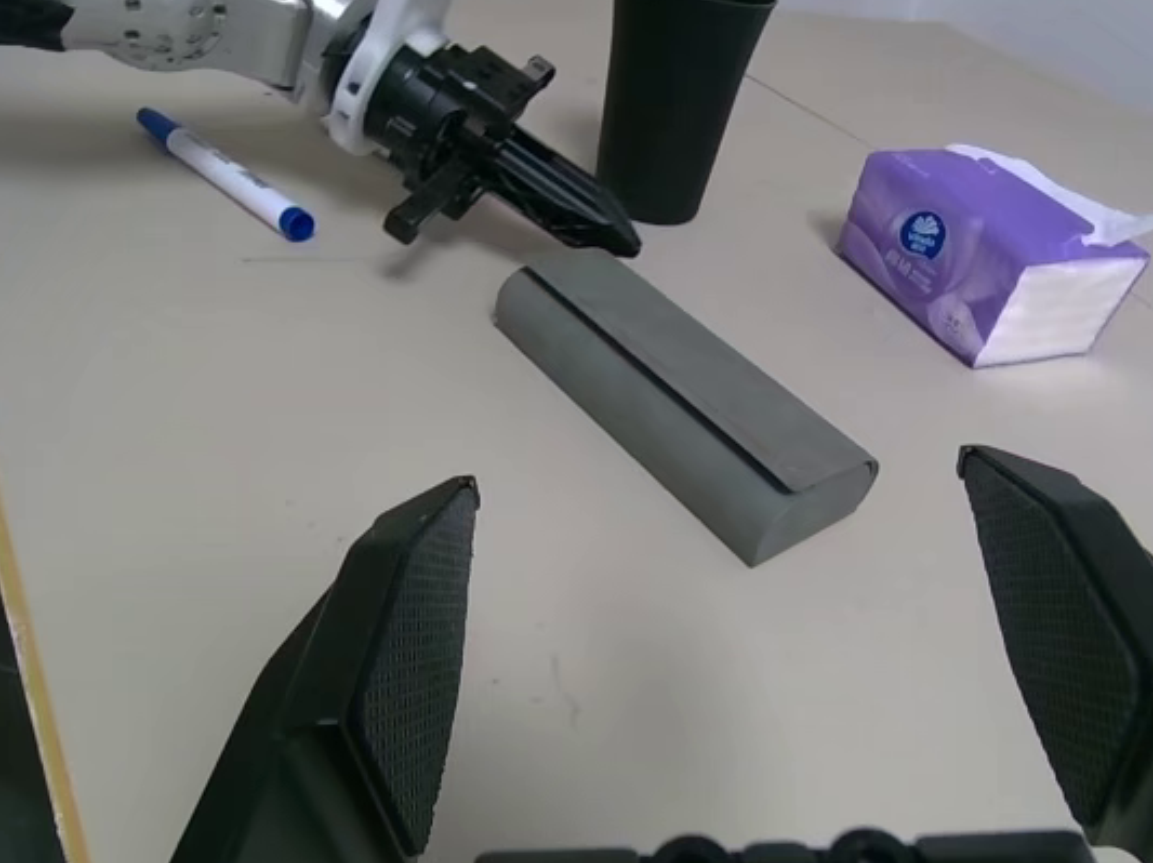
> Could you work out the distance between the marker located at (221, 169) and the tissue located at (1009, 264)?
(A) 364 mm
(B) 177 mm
A
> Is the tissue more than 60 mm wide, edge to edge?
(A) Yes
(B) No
A
